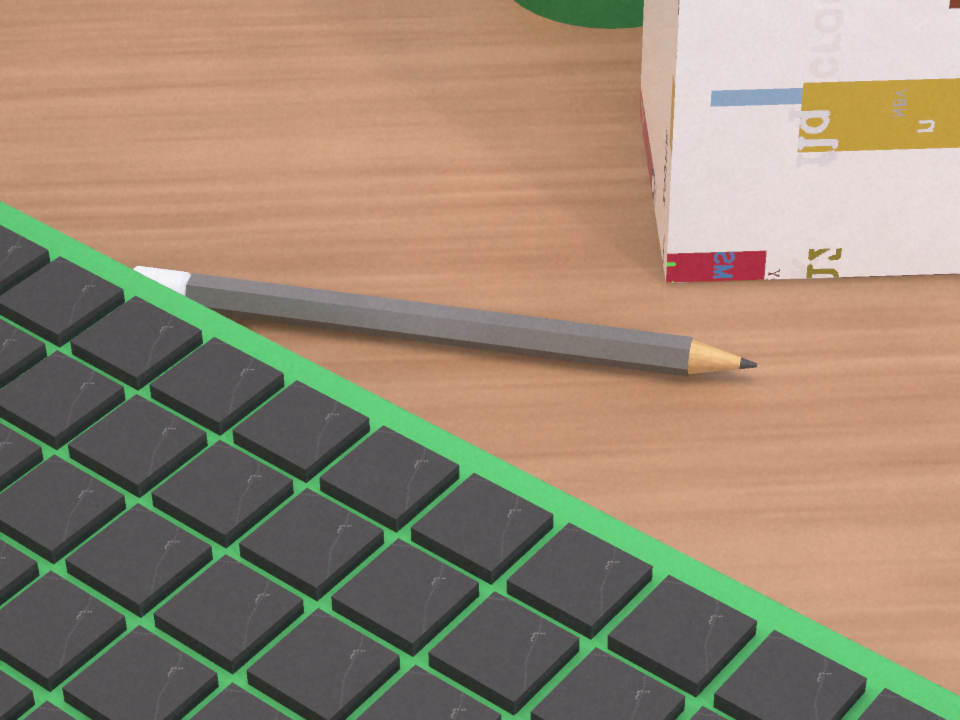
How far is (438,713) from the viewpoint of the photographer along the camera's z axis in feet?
1.107

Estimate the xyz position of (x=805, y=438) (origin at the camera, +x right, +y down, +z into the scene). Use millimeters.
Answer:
(57, 14, 408)

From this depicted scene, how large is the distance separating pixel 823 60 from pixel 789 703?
0.413ft

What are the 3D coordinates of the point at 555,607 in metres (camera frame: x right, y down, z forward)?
(0.011, 0.037, 0.354)

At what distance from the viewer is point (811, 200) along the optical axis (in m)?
0.430

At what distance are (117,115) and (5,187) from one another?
32 millimetres

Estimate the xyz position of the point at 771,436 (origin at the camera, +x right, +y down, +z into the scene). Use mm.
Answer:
(51, 13, 408)

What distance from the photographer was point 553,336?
1.379ft

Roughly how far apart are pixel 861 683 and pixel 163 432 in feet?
0.398

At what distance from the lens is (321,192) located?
46.6cm

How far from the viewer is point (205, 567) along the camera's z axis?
1.198 ft

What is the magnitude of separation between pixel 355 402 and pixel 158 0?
6.41 inches

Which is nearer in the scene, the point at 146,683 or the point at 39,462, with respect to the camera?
the point at 146,683

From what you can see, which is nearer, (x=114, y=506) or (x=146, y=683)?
(x=146, y=683)

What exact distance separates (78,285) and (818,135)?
13.5cm

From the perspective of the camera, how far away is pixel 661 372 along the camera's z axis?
420 mm

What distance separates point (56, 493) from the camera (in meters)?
0.374

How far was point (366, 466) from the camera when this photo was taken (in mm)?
378

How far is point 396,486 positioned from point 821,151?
4.18 inches

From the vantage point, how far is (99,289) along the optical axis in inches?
16.33

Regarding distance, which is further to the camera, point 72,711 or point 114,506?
point 114,506
